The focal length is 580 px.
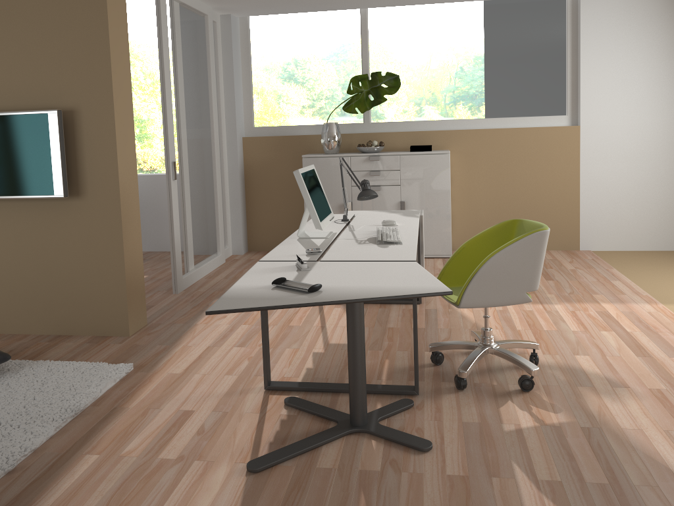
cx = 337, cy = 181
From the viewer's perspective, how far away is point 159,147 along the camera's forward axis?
525 inches

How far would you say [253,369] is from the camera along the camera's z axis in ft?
10.9

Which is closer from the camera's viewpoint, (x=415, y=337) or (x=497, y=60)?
(x=415, y=337)

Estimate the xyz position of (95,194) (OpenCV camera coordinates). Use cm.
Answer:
(-161, 9, 387)

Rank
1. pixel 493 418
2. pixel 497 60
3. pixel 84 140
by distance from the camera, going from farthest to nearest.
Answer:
1. pixel 497 60
2. pixel 84 140
3. pixel 493 418

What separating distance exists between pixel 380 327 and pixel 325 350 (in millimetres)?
518

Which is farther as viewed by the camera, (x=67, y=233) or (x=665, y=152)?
(x=665, y=152)

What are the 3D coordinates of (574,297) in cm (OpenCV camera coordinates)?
(183, 89, 446)

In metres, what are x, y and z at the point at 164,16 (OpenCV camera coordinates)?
(-1.43, -1.36, 4.80)

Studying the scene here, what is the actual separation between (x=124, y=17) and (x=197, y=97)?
1590 mm

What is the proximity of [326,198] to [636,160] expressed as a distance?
149 inches

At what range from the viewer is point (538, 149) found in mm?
6051

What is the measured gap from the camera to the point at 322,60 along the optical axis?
6.42 meters

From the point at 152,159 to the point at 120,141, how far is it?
388 inches

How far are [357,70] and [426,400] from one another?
166 inches

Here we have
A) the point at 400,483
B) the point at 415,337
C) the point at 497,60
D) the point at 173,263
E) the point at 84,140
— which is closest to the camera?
the point at 400,483

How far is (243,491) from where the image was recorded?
2185mm

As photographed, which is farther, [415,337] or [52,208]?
[52,208]

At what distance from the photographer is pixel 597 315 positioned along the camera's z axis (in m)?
4.02

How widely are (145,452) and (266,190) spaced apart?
13.8ft

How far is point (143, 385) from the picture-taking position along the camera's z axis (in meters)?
3.16

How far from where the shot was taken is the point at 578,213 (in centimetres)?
605

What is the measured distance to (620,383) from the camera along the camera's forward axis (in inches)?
117
